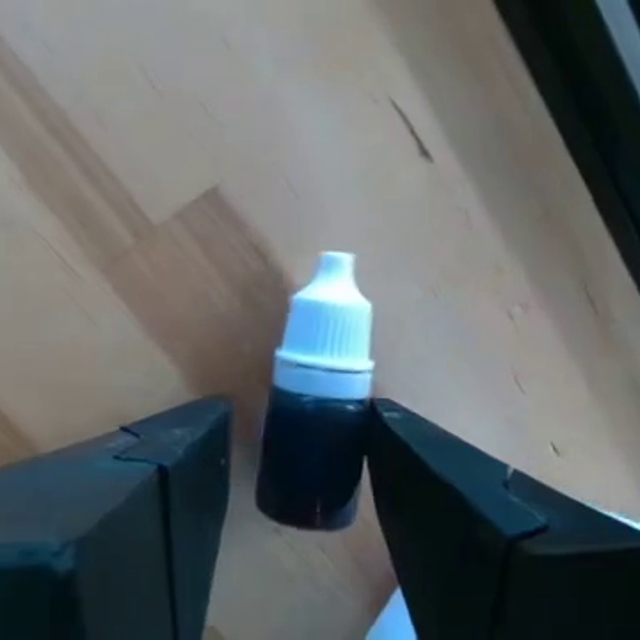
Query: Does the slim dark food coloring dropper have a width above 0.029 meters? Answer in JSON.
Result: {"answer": false}
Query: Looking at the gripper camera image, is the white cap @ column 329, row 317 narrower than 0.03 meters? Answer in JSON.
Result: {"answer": true}
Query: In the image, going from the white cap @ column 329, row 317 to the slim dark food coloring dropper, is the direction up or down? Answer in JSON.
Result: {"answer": "down"}
